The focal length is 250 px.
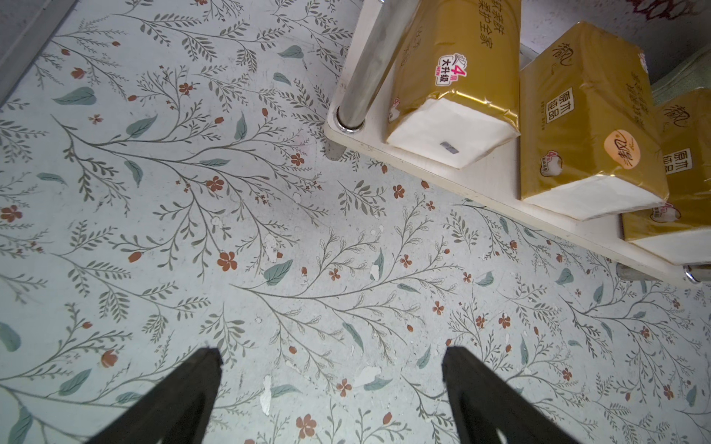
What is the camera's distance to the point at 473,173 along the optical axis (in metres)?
0.254

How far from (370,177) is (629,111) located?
0.228m

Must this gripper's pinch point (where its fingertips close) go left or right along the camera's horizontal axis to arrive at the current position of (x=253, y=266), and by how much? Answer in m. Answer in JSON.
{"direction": "left", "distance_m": 0.084}

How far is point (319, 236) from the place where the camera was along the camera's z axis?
0.269m

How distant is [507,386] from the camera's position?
71 mm

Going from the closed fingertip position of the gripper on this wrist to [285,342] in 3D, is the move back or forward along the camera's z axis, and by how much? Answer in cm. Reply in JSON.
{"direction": "forward", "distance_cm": 14.5}

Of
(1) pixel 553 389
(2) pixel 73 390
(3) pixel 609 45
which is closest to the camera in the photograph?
(2) pixel 73 390

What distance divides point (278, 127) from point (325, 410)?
27.8cm

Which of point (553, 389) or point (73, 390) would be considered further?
point (553, 389)

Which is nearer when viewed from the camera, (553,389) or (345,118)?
(345,118)

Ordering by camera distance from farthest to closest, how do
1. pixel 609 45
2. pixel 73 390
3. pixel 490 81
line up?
pixel 609 45 > pixel 73 390 > pixel 490 81

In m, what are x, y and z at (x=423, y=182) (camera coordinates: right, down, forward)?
(0.108, -0.045, 0.313)

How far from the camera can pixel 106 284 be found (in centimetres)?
21.6

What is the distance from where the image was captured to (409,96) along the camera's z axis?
0.660 feet

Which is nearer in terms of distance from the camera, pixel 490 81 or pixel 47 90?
pixel 490 81

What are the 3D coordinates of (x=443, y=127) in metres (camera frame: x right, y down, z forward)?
(0.084, -0.069, 0.198)

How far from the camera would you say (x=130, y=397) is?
205 millimetres

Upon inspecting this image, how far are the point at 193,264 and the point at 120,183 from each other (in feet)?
0.324

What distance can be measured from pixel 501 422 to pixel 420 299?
223mm

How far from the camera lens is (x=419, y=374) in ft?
0.870

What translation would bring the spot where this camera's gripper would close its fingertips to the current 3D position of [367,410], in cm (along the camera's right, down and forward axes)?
(3.0, 12.7, 15.1)

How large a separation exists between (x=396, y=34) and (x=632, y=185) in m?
0.222

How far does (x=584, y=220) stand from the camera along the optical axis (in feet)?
0.866

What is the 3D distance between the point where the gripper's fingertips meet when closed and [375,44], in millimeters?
165

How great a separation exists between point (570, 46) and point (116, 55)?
0.452m

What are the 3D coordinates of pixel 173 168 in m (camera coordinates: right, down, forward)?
(-0.163, -0.048, 0.247)

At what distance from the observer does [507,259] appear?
12.62 inches
